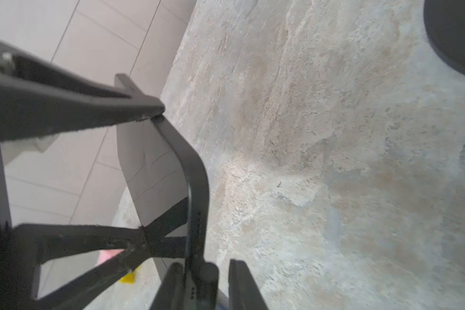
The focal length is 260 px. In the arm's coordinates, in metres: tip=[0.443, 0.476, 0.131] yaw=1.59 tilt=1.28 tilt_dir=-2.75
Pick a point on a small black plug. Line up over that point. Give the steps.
Small black plug: at (206, 284)
Going straight down, the gripper lands at: (359, 298)
Error right in the image ≈ 0.006 m (measured in the arm's xy plane; from this camera angle, the point appears left of the landing spot)
Error up in the image ≈ -0.004 m
Image right, in the arm's axes = (cos(yaw), sin(yaw)) = (cos(1.59), sin(1.59)) = (-0.019, 1.000)
Image up, in the arm's axes = (-sin(yaw), cos(yaw)) = (-1.000, -0.019)
Move = error right · image right + error up · image up = 0.006 · (-0.019, 1.000) + (-0.004) · (-1.000, -0.019) = (0.004, 0.006) m
Goal = tip + move = (0.443, 0.476) + (0.004, 0.006) = (0.447, 0.482) m
Length of the move = √(0.004² + 0.006²) = 0.007 m
Lined up before moving (within 0.02 m)? 0.007 < 0.02, so yes
